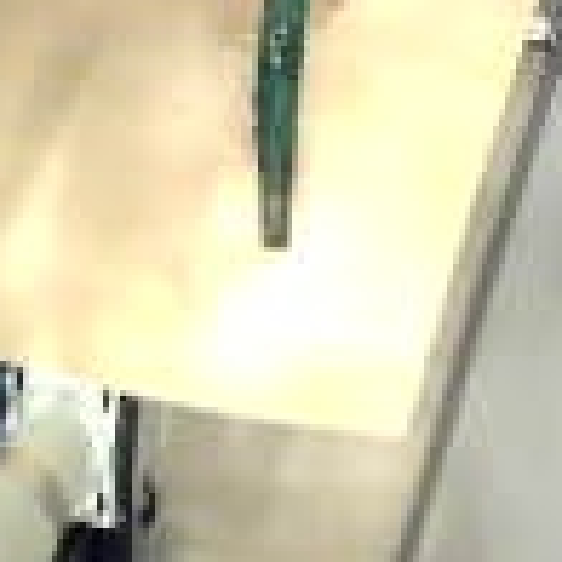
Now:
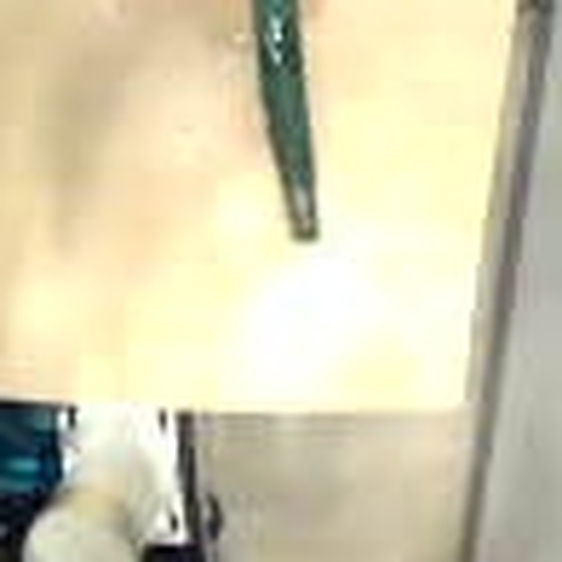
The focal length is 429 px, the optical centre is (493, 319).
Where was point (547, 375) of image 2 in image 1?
[502, 414]
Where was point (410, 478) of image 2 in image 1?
[350, 500]
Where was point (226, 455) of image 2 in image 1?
[170, 445]
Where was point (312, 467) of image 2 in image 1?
[255, 471]
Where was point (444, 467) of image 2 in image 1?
[386, 494]
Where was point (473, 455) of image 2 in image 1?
[417, 487]
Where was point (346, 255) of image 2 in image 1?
[311, 267]
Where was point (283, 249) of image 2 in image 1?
[251, 251]
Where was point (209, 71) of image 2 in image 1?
[210, 62]
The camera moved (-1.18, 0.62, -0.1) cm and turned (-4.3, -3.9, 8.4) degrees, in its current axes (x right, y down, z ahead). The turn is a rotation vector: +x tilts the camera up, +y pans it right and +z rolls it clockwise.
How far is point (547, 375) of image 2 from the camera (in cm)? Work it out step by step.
Same point in image 1: (502, 414)
Lens distortion: small
Corrected for the turn = (502, 414) rotated by (4.3, 3.9, -8.4) degrees = (542, 377)
Shift in x = 542 - 547 = -5 px, too small to triangulate
Depth by eye ~ 110.7 cm
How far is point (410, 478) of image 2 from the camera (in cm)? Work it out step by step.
Same point in image 1: (350, 500)
Lens distortion: too large to triangulate
Depth by eye ~ 126.2 cm
